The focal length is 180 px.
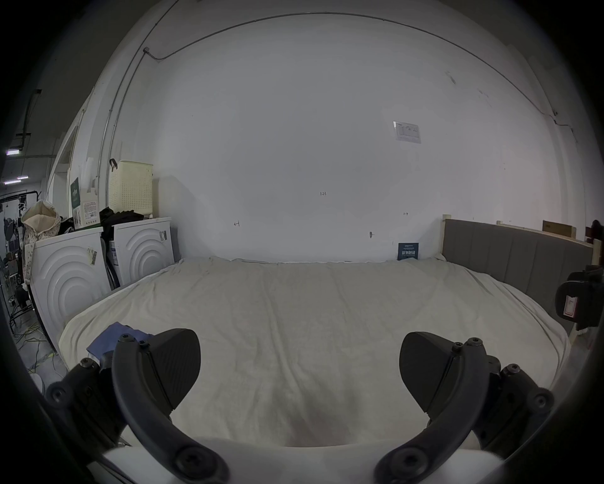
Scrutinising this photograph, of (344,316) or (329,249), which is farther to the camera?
(329,249)

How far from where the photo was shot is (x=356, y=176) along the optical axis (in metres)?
1.136

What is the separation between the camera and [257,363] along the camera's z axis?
0.342m

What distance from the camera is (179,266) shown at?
0.986 meters

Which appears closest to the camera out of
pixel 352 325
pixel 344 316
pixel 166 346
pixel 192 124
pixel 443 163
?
pixel 166 346

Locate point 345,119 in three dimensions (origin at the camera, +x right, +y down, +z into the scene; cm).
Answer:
(30.7, -88.6, 106.5)

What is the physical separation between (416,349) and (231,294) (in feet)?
2.336

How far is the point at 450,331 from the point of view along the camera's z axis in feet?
1.221

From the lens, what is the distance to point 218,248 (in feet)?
4.319

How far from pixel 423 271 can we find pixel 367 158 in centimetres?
81.9

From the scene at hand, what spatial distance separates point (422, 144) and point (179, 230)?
6.917 feet

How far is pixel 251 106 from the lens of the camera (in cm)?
110.1

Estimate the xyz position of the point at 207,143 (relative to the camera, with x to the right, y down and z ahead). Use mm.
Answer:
(-769, -806, 1184)

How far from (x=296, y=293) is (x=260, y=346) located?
321 millimetres

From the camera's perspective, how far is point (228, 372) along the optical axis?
0.306m

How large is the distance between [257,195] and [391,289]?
102.8 cm

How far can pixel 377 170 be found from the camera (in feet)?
3.650

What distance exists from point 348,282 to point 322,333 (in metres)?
0.386

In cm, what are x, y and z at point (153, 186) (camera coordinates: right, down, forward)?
(-145.8, -55.0, 129.6)

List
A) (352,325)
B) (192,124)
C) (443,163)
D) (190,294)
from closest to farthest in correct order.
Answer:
(352,325) → (190,294) → (443,163) → (192,124)

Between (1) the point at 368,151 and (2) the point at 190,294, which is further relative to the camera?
(1) the point at 368,151

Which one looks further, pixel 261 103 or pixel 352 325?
pixel 261 103

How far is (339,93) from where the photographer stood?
1.023 metres
